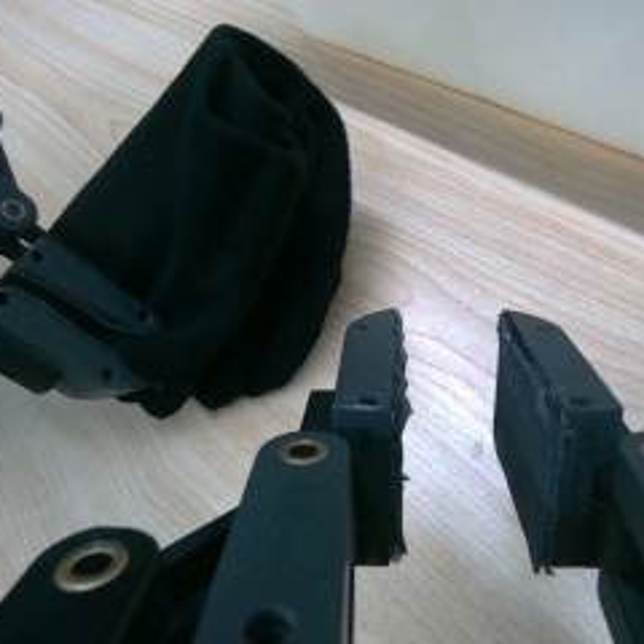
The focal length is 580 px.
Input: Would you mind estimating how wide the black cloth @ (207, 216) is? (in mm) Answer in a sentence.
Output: The black cloth @ (207, 216) has a width of 81 millimetres.
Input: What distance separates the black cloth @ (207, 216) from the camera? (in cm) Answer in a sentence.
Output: The black cloth @ (207, 216) lies at roughly 13.9 centimetres from the camera.
